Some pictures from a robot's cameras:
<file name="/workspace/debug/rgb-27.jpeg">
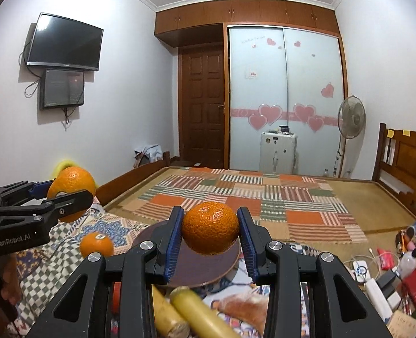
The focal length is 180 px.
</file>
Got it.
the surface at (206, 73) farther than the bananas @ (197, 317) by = 243 cm
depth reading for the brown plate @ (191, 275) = 24 cm
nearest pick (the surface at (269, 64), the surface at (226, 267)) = The surface at (226, 267)
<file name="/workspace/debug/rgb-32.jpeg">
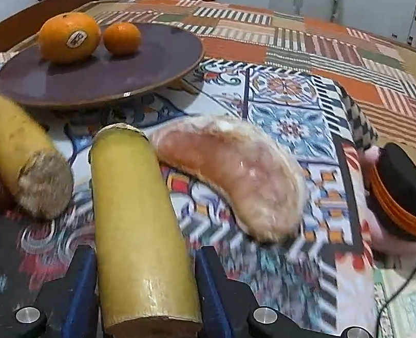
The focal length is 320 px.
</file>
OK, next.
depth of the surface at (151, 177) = 14 cm
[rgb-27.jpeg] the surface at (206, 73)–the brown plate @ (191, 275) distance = 289 cm
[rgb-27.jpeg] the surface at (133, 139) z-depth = 197 cm
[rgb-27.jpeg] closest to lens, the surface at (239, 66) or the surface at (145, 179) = The surface at (145, 179)
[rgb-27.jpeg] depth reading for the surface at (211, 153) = 290 cm
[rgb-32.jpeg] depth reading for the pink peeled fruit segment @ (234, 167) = 17 cm
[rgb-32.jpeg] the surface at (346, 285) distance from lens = 14 cm
